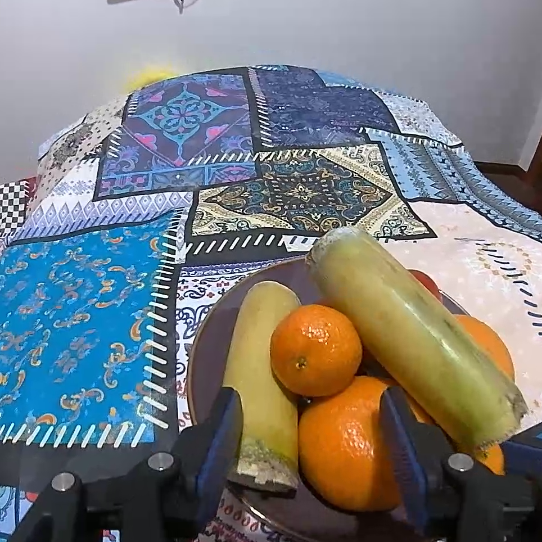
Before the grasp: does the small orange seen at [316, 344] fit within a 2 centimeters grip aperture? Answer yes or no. no
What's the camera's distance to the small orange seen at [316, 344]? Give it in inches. ~5.1 inches
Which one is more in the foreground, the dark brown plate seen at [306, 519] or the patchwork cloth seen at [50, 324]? the dark brown plate
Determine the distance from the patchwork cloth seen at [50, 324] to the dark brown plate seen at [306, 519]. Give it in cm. ~21.2 centimeters
